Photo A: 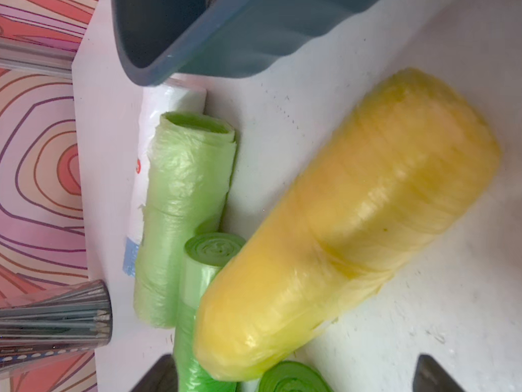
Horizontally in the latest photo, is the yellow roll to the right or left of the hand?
Right.
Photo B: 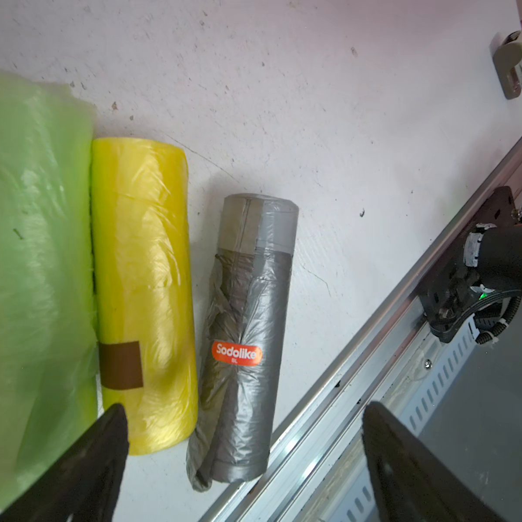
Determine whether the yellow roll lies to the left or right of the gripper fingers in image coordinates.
Left.
